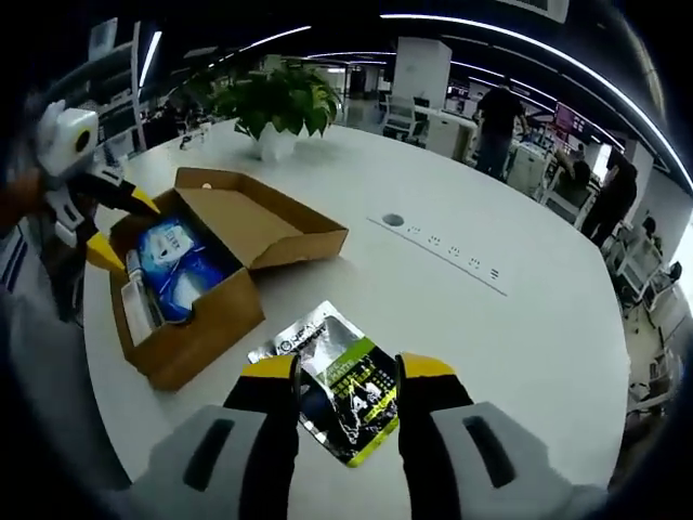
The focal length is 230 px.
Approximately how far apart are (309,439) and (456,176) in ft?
2.50

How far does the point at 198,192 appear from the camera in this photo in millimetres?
341

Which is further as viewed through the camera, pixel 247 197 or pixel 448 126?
pixel 448 126

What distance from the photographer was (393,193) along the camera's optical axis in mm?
511

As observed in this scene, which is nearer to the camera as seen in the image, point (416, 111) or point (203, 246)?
point (203, 246)

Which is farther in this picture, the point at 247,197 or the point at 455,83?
the point at 455,83

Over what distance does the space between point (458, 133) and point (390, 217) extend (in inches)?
108.39

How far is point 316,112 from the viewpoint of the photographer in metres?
0.52

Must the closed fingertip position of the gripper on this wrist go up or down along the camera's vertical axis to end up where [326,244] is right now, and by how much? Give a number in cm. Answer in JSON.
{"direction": "up", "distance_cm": 7.0}

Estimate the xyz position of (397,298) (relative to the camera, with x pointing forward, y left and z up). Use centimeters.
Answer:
(29.3, -6.7, -5.6)

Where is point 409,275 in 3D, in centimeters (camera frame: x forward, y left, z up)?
(32.4, -9.2, -2.9)

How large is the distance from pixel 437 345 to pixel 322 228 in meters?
0.23

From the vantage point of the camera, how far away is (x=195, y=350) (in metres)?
0.18

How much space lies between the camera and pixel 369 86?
15.230 ft

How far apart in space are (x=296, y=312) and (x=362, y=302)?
0.08m

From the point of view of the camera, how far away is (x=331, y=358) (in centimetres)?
22.5

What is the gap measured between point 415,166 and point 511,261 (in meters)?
0.44

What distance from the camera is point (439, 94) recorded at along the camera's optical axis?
3.92 meters

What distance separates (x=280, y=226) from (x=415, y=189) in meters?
0.36

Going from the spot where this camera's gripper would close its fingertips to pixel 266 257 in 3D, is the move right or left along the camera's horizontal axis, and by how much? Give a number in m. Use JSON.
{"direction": "left", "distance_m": 0.085}

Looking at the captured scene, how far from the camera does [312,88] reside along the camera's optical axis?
0.50 metres

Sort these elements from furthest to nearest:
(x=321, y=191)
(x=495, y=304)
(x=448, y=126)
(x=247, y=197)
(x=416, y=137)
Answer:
(x=416, y=137) → (x=448, y=126) → (x=321, y=191) → (x=247, y=197) → (x=495, y=304)

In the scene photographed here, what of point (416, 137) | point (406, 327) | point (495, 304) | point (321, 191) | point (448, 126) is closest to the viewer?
point (406, 327)

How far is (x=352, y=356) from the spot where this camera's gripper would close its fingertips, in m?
0.11

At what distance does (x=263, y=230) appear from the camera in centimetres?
30.4

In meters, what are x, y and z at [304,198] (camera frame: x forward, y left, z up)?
(0.465, 0.089, 0.120)

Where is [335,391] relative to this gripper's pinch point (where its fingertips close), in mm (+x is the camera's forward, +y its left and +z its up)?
(71, 23, -80)
